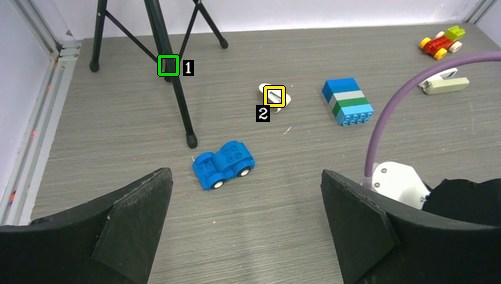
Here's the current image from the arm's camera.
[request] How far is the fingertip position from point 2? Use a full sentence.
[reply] The distance separating point 2 from the fingertips is 15.0 inches.
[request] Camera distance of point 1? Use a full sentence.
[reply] From the lens, point 1 is about 15.3 inches away.
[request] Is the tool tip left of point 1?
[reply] Nope.
